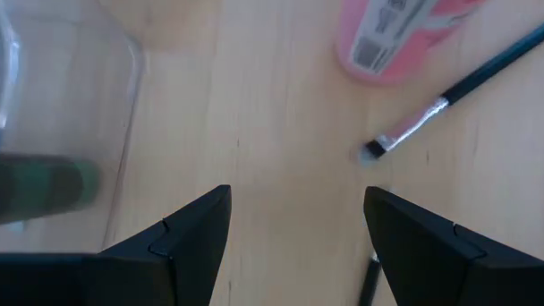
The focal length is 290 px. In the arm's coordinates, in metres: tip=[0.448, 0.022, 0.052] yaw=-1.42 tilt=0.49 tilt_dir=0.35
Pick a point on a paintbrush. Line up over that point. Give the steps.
Paintbrush: pixel (446, 98)
Where the gripper would land: (298, 194)
Error right in the picture ≈ 0.079 m
Error up in the picture ≈ 0.051 m
Picture right, in the arm's axes = (cos(yaw), sin(yaw)) = (cos(-1.42), sin(-1.42)) = (0.150, -0.989)
Picture up, in the arm's axes = (-sin(yaw), cos(yaw)) = (0.989, 0.150)
Move = error right · picture right + error up · picture up = 0.079 · (0.150, -0.989) + 0.051 · (0.989, 0.150) = (0.062, -0.070) m
Target = tip + move = (0.448, 0.022) + (0.062, -0.070) = (0.510, -0.048) m
Distance to move = √(0.062² + (-0.070)²) = 0.094 m
Already lined up (within 0.02 m)? 0.094 ≥ 0.02, so no
